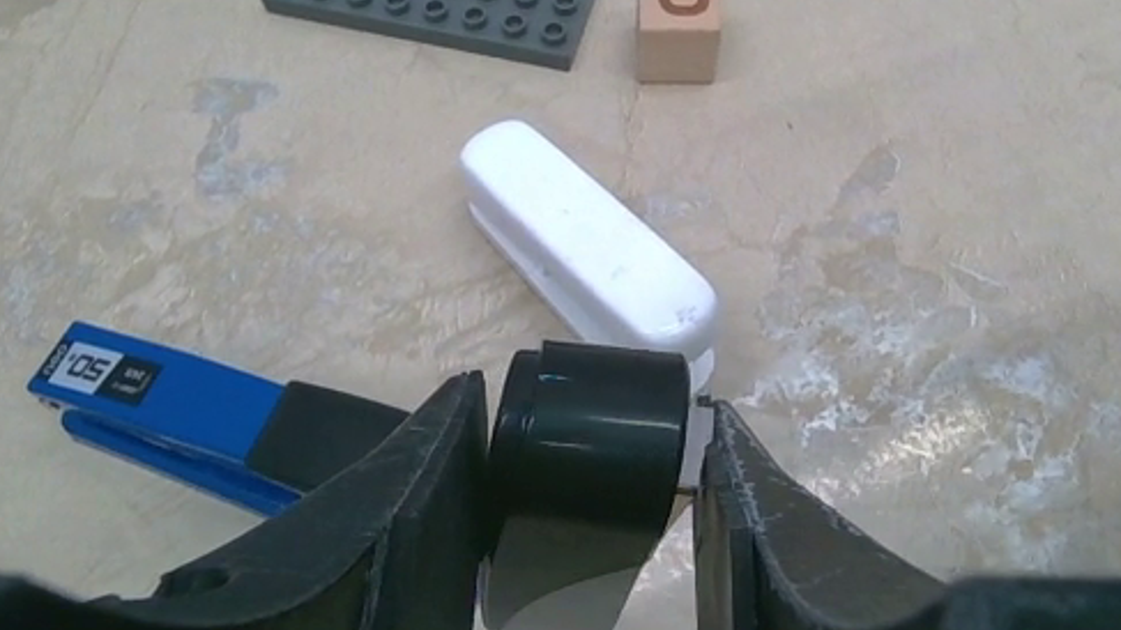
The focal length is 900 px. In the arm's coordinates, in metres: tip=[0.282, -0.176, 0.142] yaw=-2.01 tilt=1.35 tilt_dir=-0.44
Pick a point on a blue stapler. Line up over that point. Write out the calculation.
Blue stapler: pixel (254, 442)
Going straight down, the gripper lands at: (595, 415)
Error right in the image ≈ -0.089 m
Error up in the image ≈ 0.021 m (measured in the arm's xy plane; from this camera angle, the point appears below the landing spot)
Image right, in the arm's axes = (cos(yaw), sin(yaw)) = (cos(-2.01), sin(-2.01)) = (-0.425, -0.905)
Image up, in the arm's axes = (-sin(yaw), cos(yaw)) = (0.905, -0.425)
Move = error right × image right + error up × image up = -0.089 × (-0.425, -0.905) + 0.021 × (0.905, -0.425) = (0.057, 0.072) m
Target = tip + move = (0.282, -0.176) + (0.057, 0.072) = (0.339, -0.104) m
Distance to move = √(0.057² + 0.072²) = 0.092 m
Lined up to begin with (within 0.02 m)? 0.092 ≥ 0.02, so no
